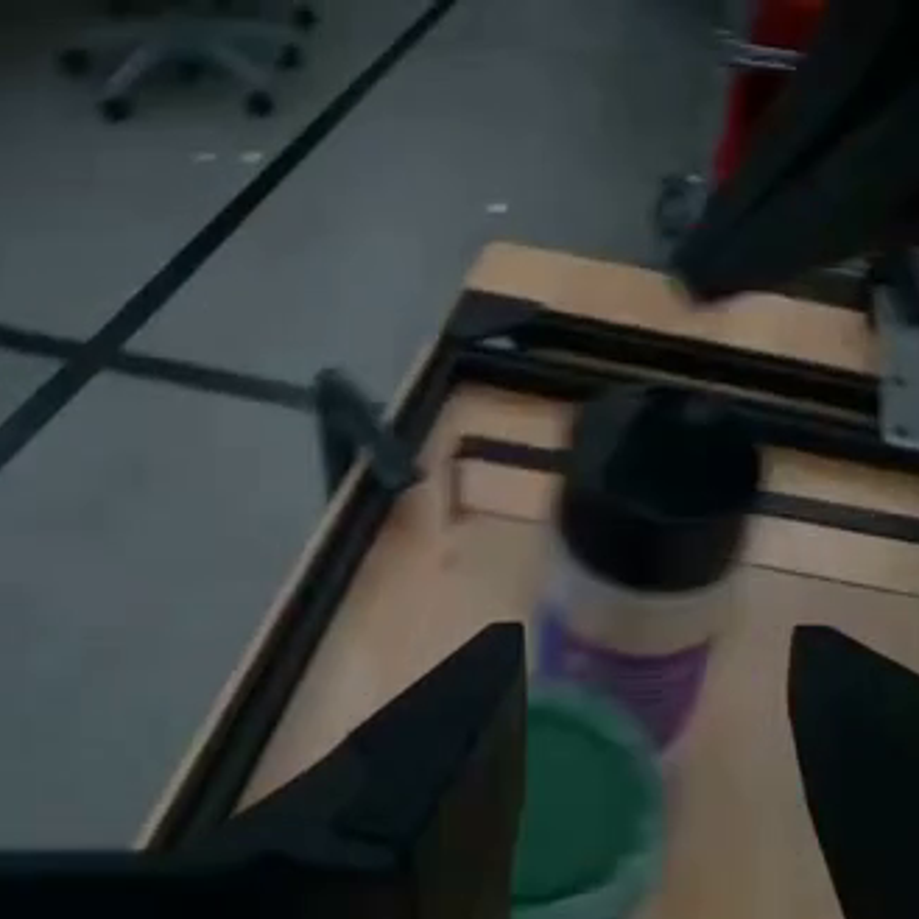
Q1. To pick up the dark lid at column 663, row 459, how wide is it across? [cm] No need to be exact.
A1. Around 4 cm across.

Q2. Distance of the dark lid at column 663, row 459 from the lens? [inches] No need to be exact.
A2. The dark lid at column 663, row 459 sits about 7 in away.

